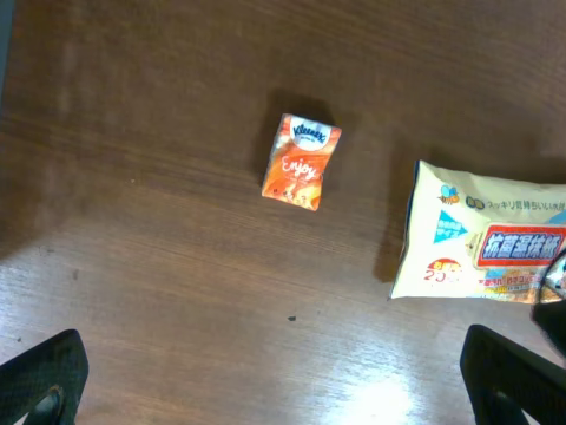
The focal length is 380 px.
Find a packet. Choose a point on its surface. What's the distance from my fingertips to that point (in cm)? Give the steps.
Where the fingertips would meet: at (274, 348), depth ≈ 9.5 cm
Packet: at (492, 226), depth ≈ 34.6 cm
Forward = object depth - fingertip depth = 34.6 - 9.5 = 25.1 cm
Right of the fingertips ≈ 19.6 cm
Down from the fingertips ≈ -2.2 cm
Total distance = √(forward² + right² + down²) = √(25.1² + 19.6² + (-2.2)²) = 31.9 cm
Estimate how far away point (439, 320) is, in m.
0.404
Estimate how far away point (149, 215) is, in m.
0.358
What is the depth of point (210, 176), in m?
0.355
